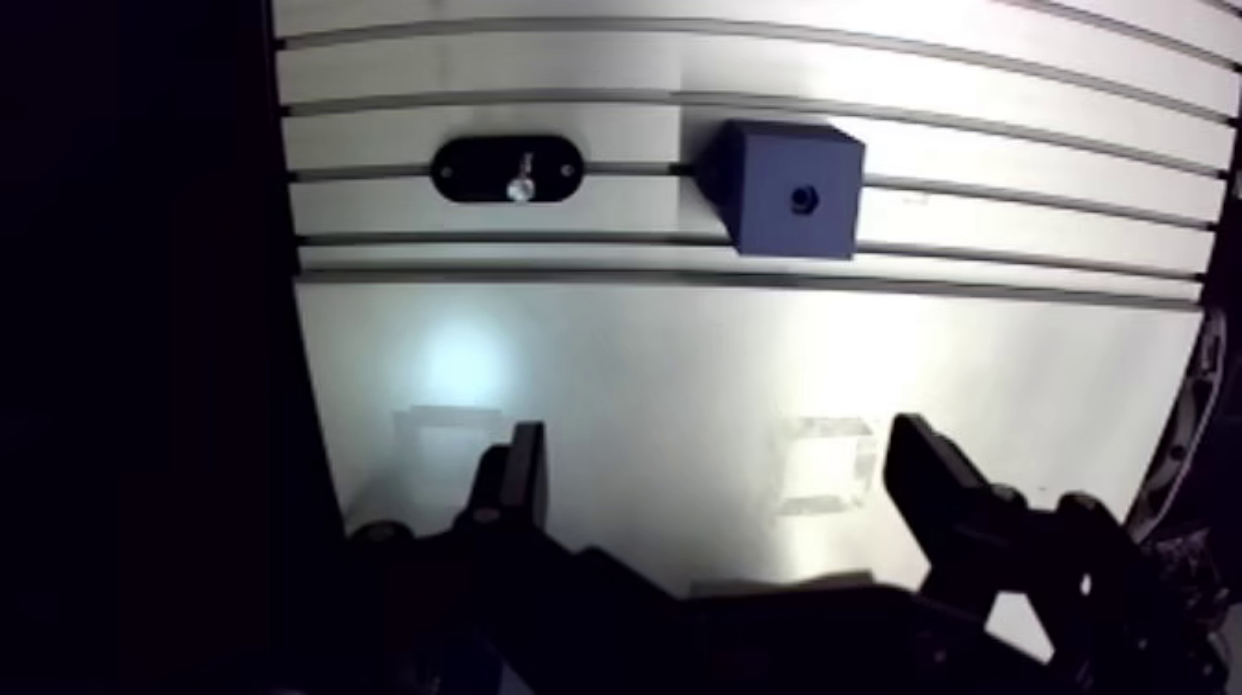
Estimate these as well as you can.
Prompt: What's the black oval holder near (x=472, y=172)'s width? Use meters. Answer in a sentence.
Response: For the black oval holder near (x=472, y=172), the width is 0.045 m.

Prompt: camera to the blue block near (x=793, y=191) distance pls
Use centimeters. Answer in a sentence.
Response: The blue block near (x=793, y=191) sits 41.0 cm from the camera.

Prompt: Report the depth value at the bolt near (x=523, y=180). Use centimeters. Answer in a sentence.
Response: The bolt near (x=523, y=180) lies at roughly 42.7 cm from the camera.

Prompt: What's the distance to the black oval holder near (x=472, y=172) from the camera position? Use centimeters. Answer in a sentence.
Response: In camera coordinates, the black oval holder near (x=472, y=172) has a depth of 46.0 cm.

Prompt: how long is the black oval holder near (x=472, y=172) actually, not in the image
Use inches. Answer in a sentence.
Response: Taking its longest dimension, the black oval holder near (x=472, y=172) measures about 4.1 in.

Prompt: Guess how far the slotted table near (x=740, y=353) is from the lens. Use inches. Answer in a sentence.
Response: The slotted table near (x=740, y=353) appears at a camera distance of 20.3 in.

